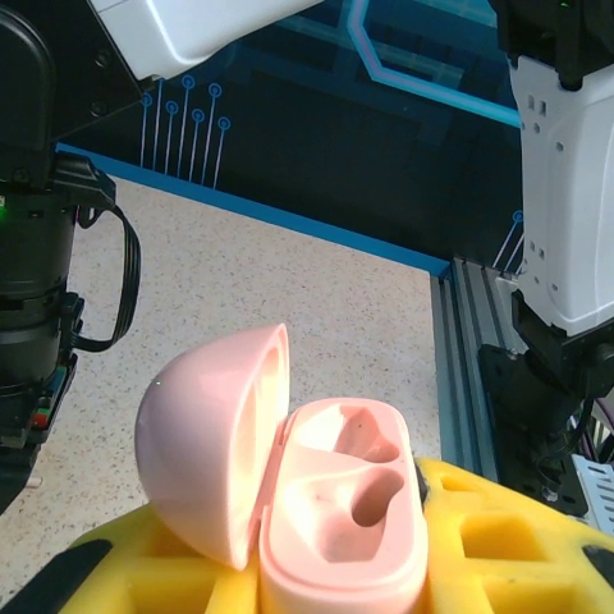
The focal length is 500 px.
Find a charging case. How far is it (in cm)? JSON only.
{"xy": [343, 512], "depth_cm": 6.7}
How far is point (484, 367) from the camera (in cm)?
52.5
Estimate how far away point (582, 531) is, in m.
0.063
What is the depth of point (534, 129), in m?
0.286
